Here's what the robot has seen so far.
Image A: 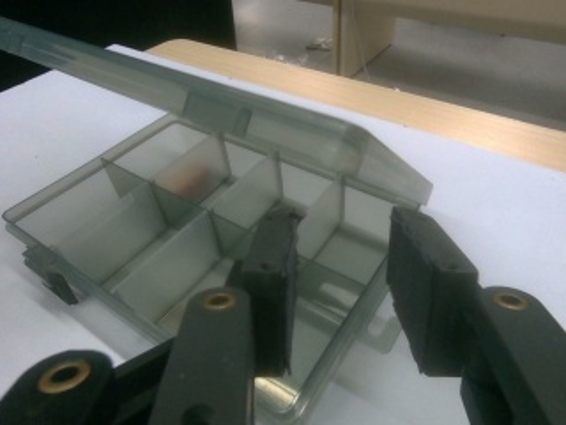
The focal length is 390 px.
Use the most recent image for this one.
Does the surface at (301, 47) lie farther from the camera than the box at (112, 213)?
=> Yes
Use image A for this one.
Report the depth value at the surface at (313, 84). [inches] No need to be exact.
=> 17 inches
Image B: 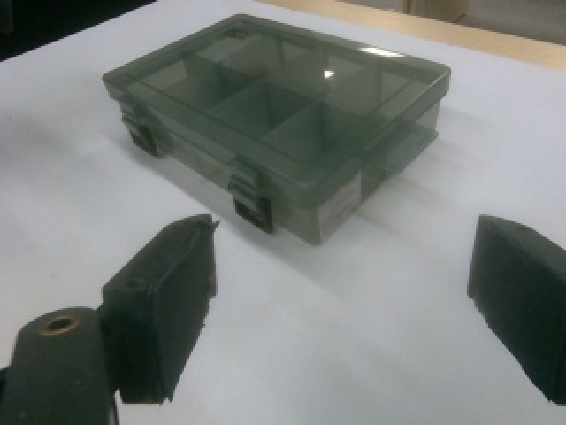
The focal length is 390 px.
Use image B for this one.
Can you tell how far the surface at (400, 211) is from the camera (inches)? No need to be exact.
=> 8 inches
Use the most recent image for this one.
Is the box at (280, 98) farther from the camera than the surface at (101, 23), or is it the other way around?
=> The surface at (101, 23)
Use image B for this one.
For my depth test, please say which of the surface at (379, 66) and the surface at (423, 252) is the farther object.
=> The surface at (379, 66)
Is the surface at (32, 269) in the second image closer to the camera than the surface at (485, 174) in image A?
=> Yes
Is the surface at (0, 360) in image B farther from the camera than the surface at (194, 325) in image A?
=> Yes
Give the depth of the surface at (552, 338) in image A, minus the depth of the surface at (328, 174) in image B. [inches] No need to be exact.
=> -5 inches
